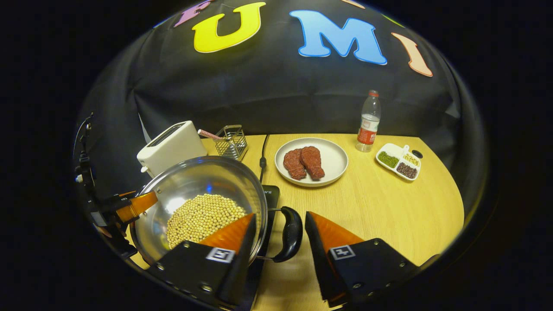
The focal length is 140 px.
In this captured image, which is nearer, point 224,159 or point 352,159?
point 224,159

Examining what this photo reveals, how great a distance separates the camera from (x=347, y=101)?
1.407 feet

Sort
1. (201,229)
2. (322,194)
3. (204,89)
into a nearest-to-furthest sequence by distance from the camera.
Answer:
(201,229), (322,194), (204,89)

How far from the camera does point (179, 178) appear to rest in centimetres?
22.7

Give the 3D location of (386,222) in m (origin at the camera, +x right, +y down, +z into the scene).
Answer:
(0.234, 0.153, 0.197)

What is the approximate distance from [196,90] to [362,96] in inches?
26.31

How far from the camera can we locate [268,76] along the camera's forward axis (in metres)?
0.411

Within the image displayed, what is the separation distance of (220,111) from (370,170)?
0.602m

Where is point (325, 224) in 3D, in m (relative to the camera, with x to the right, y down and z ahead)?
(0.045, 0.070, 0.111)

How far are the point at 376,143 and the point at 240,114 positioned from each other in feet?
1.808

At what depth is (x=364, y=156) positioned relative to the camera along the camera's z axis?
38.8 centimetres

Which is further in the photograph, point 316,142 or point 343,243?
point 316,142

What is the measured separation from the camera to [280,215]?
0.261 meters

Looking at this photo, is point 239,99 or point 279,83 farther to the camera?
point 239,99

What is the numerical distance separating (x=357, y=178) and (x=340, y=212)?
0.126 meters

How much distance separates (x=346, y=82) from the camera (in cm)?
37.9

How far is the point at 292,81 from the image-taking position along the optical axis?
0.416 m

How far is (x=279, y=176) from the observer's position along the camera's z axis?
36.9 cm

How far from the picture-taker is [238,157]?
42.2cm

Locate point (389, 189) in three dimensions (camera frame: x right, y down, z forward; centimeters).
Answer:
(28.6, 8.8, 26.4)

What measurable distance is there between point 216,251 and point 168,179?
236 mm

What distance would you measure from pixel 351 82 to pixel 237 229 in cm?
55.7

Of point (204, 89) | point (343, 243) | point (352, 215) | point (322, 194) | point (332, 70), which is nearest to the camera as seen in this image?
point (343, 243)
